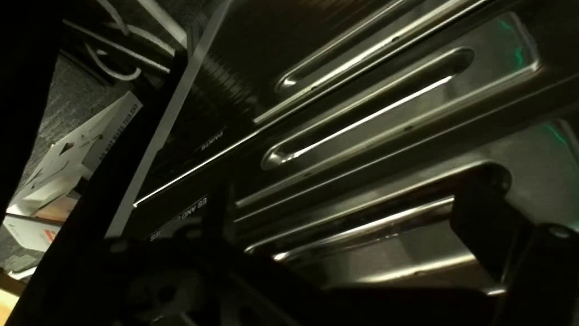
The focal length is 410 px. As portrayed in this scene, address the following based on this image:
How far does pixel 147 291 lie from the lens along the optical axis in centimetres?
10.7

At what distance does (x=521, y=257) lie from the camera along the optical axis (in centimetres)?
9.9

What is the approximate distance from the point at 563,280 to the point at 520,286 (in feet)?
0.038

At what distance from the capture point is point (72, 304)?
8.3 cm

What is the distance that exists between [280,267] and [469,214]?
0.091 m

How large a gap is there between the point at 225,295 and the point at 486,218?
0.095 m

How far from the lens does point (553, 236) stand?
0.116 meters

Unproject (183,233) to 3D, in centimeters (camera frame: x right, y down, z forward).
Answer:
(-2.9, 2.0, 11.2)

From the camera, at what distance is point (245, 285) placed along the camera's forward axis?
8.6cm

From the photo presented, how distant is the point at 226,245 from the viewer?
0.349 feet

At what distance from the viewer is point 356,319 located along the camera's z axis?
7.3 centimetres

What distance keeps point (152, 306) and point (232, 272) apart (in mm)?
36

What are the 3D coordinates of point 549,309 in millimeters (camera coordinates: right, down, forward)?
(50, 28, 80)

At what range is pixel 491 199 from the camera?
5.53 inches

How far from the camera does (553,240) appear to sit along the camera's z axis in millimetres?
115

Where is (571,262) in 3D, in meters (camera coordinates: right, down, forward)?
(0.066, 0.024, 0.098)
